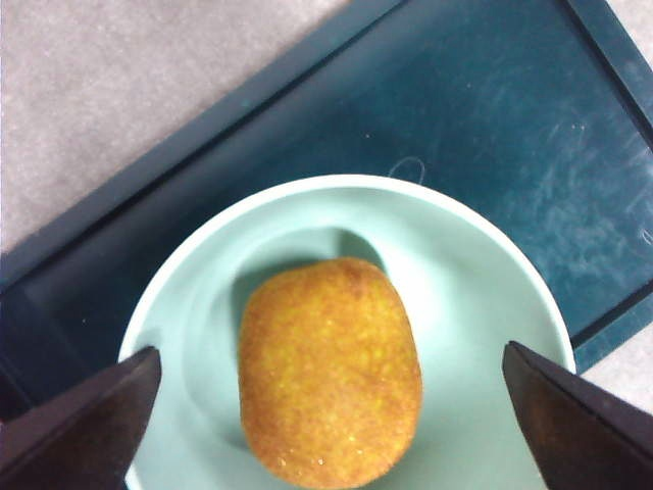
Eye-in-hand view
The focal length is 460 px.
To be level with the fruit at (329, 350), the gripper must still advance 7 mm.
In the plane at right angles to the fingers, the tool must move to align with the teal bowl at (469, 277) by 45 mm to the right and 5 mm up.
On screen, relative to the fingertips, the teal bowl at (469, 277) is higher.
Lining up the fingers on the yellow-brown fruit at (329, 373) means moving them 2 mm to the left and 8 mm down.
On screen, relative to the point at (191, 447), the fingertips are higher.
